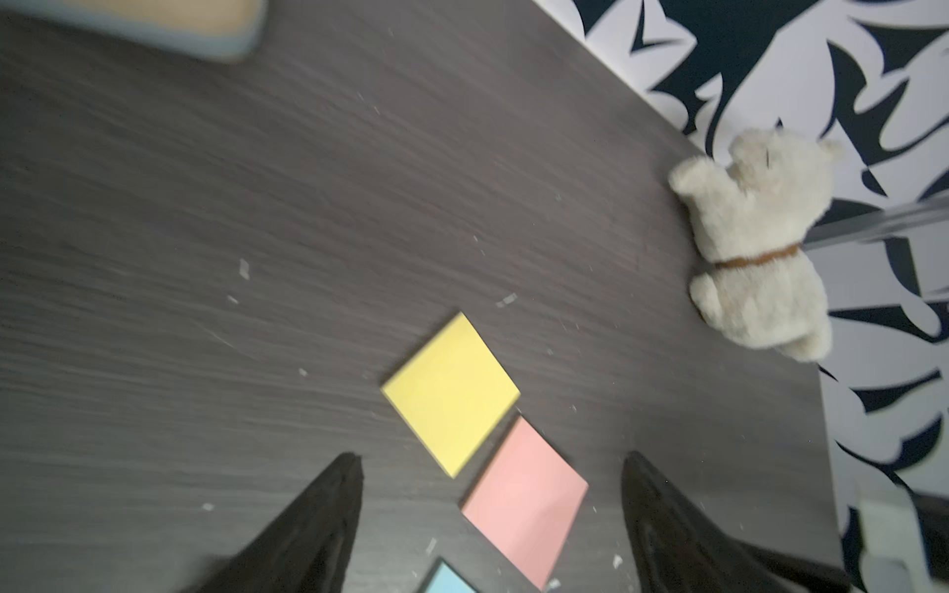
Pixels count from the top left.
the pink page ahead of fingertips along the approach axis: 93 mm.
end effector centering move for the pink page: Right: 30 mm, down: 166 mm.
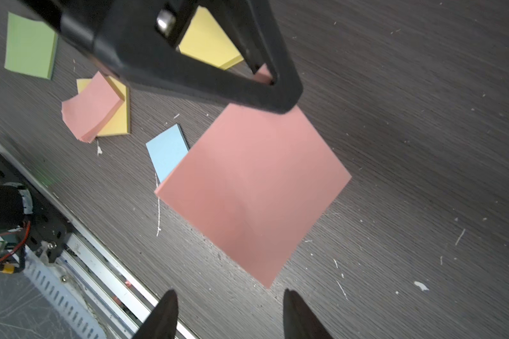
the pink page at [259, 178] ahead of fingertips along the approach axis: 31 mm.
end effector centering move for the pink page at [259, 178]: Right: 11 mm, up: 41 mm.
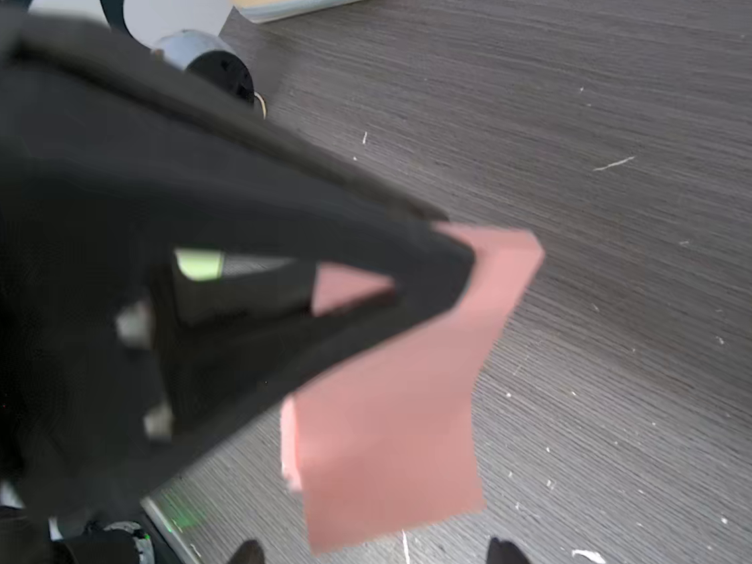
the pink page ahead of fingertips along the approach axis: 20 mm.
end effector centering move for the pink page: Left: 8 mm, up: 1 mm.
